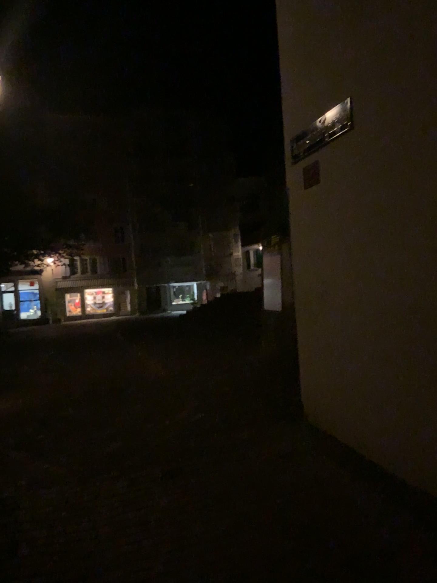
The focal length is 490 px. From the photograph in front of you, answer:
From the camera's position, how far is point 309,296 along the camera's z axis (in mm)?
3898

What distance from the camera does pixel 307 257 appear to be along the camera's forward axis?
12.8ft

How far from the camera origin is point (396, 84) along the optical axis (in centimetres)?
275

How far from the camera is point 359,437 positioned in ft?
11.1

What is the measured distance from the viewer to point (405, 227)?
2.79m

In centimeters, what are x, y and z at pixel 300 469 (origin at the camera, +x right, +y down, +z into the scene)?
(61, 134, 356)

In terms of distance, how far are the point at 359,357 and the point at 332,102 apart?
1.77 m

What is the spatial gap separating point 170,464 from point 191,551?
1.19 m

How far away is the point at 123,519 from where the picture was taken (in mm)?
3086

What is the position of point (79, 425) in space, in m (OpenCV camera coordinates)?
(-1.41, 1.44, 4.97)

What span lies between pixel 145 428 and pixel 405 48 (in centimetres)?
386

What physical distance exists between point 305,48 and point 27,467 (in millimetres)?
3995

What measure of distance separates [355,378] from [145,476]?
5.66 ft

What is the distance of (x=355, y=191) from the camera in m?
3.22

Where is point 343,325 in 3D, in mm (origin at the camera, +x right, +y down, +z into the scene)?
(901, 289, 3479)

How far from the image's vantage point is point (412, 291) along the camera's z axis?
2777mm

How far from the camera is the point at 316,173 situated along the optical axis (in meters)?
3.70
